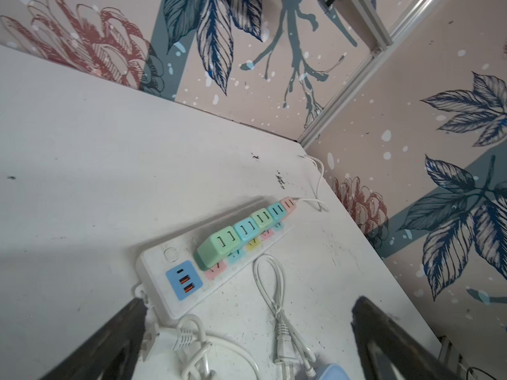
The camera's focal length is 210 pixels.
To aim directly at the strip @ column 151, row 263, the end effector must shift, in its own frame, down.
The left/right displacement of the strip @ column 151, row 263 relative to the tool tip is 10 cm left.
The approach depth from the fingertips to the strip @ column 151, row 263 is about 12 cm.
